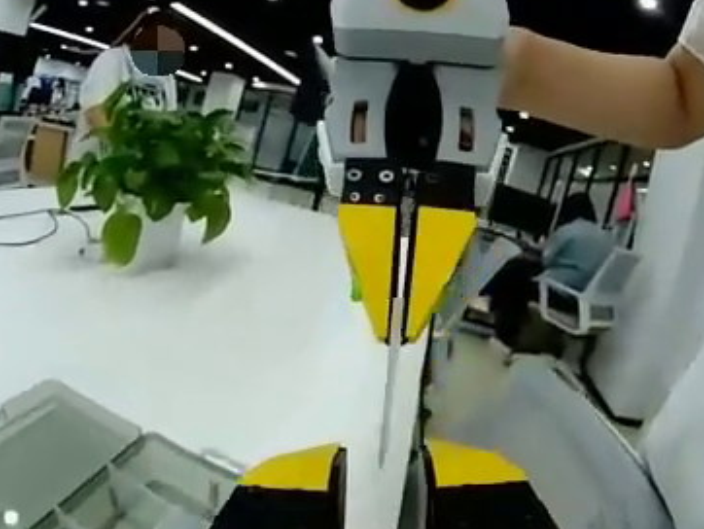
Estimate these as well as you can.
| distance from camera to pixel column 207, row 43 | 4.766 m |
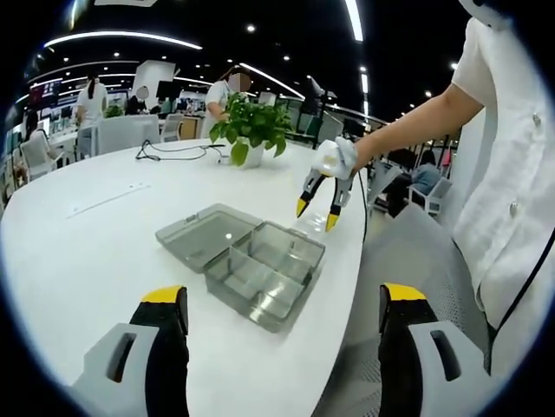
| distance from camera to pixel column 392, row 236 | 0.323 m |
